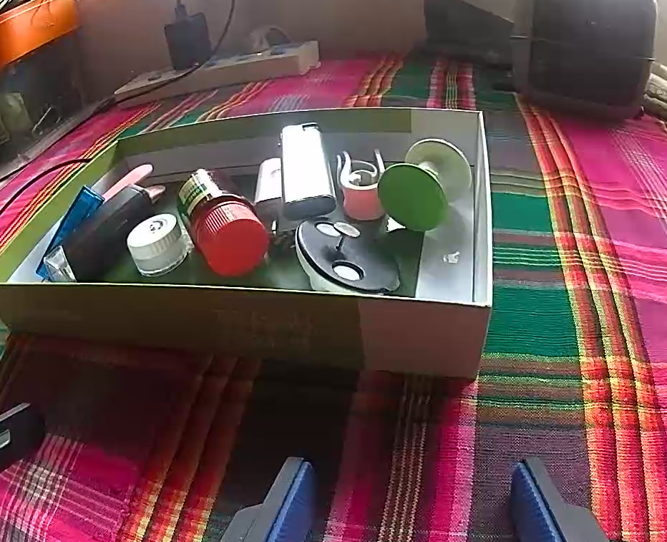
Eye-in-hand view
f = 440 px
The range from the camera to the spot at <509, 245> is 18.9 cm.
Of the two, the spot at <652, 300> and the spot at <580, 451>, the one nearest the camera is the spot at <580, 451>.
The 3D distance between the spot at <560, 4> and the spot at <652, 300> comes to 25.8 cm.
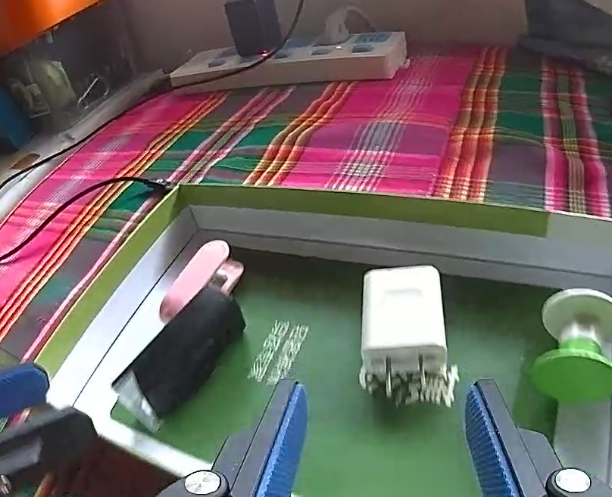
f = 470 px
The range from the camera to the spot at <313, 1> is 49.2 cm.
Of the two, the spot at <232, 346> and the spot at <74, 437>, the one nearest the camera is the spot at <74, 437>.
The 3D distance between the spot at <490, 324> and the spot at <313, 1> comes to 45.0 cm.
